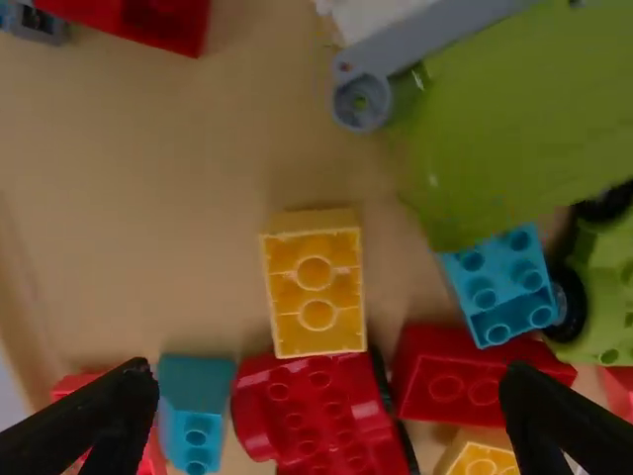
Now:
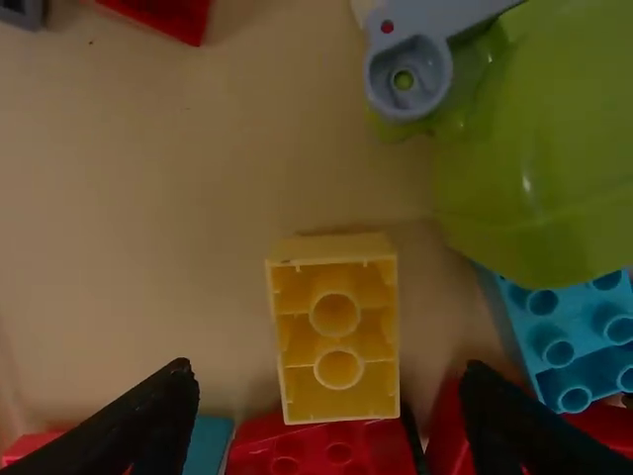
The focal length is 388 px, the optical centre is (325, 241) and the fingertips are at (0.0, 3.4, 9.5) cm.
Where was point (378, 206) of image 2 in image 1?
[349, 185]
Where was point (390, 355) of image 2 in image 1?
[357, 304]
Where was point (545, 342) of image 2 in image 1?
[474, 292]
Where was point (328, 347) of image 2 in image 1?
[309, 298]
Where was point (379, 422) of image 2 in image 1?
[350, 356]
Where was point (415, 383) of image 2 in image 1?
[382, 326]
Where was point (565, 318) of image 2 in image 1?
[490, 273]
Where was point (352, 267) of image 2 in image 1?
[326, 237]
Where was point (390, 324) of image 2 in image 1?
[356, 280]
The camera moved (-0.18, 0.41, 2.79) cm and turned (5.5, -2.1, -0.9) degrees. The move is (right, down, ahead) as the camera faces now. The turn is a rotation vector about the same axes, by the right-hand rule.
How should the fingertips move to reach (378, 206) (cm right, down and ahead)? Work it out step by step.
In image 1: (349, 185)
Lens distortion: small
Without the rotation = (349, 185) rotated by (-5.5, 2.1, 0.9) degrees = (364, 223)
Shift in y = 223 - 206 = 17 px
Pixels from centre = 223 - 241 = -18 px
Depth = (focal length * move down - pixels from centre * move ahead) / shift = (388 * 0.41 - (-18) * 2.79) / 17 = (159.08 - (-50.22)) / 17 = 209.3 / 17 = 12.3 cm
Right of the camera = (x - centre x) * depth / focal length = (378 - 325) * 12.3 / 388 = 1.7 cm
Down from the camera = (y - centre y) * depth / focal length = (206 - 241) * 12.3 / 388 = -1.1 cm
From the fingertips = (right, down, depth) - fingertips = (1.7, -1.1, 12.3) - (0.0, 3.4, 9.5) = (1.7, -4.5, 2.8) cm
Would closing now pinch that exact spot? no
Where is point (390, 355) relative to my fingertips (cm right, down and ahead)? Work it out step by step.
In image 1: (357, 304)
Lens distortion: small
Without the rotation = (357, 304) rotated by (-5.5, 2.1, 0.9) degrees = (371, 344)
Shift in x = 371 - 390 = -19 px
Pixels from centre = 371 - 325 = 46 px
Depth = (focal length * move right - pixels from centre * move ahead) / shift = (388 * (-0.18) - 46 * 2.79) / (-19) = (-69.84 - 128.34) / (-19) = -198.18 / (-19) = 10.4 cm
Right of the camera = (x - centre x) * depth / focal length = (390 - 325) * 10.4 / 388 = 1.7 cm
Down from the camera = (y - centre y) * depth / focal length = (355 - 241) * 10.4 / 388 = 3.1 cm
From the fingertips = (right, down, depth) - fingertips = (1.7, 3.1, 10.4) - (0.0, 3.4, 9.5) = (1.7, -0.3, 0.9) cm
Would closing now pinch that exact spot? maybe
